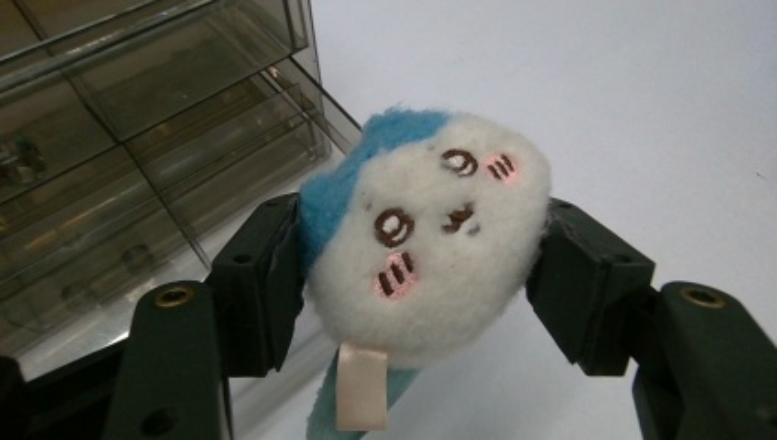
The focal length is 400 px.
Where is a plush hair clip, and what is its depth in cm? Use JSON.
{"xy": [424, 213], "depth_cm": 7.3}
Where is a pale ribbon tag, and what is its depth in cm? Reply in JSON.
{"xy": [363, 362], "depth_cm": 7.3}
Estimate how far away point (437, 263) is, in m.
0.071
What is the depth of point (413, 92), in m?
0.245
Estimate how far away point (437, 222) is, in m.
0.072
